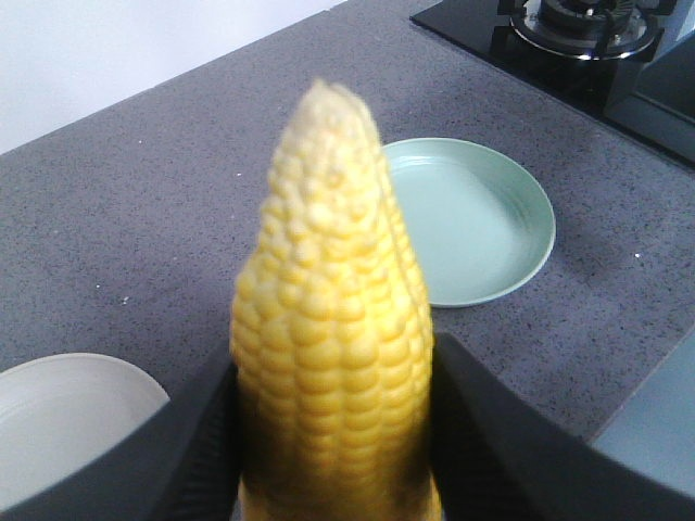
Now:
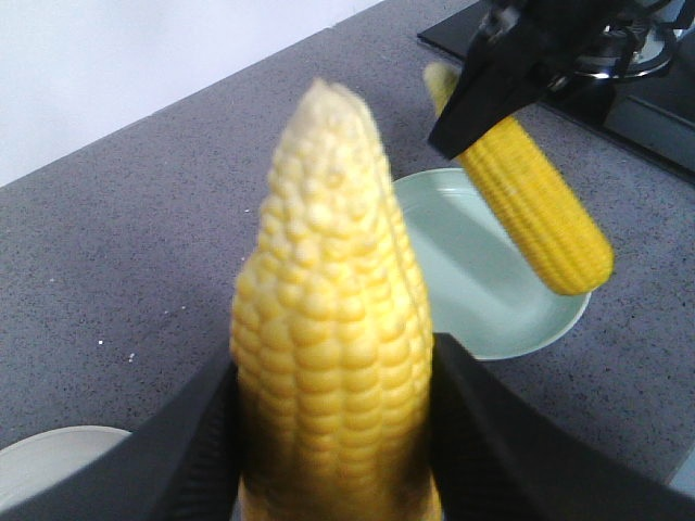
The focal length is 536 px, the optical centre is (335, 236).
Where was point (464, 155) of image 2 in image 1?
moved
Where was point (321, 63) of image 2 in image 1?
[317, 42]
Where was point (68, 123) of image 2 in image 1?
[76, 91]
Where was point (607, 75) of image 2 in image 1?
[589, 57]
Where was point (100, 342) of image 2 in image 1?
[97, 286]
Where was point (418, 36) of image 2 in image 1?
[411, 19]
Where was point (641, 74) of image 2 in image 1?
[622, 56]
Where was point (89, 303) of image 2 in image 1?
[89, 252]
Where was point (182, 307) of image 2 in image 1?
[174, 258]
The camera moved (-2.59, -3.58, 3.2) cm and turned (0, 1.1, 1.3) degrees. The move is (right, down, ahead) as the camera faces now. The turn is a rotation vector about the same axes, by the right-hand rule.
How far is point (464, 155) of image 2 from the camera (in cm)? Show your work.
Match in image 1: it moved, so can't triangulate
Depth: about 30.0 cm
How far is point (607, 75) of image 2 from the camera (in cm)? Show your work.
Match in image 1: (589, 57)
Lens distortion: small
Without the rotation = (589, 57) rotated by (0, -1.1, -1.3) degrees = (572, 53)
Parallax in x = 572 - 607 = -35 px
Pixels from centre = 572 - 335 = 237 px
Depth = (focal length * move right - pixels from centre * move ahead) / parallax = (536 * (-2.59) - 237 * 3.2) / (-35) = (-1388.24 - 758.4) / (-35) = -2146.64 / (-35) = 61.3 cm
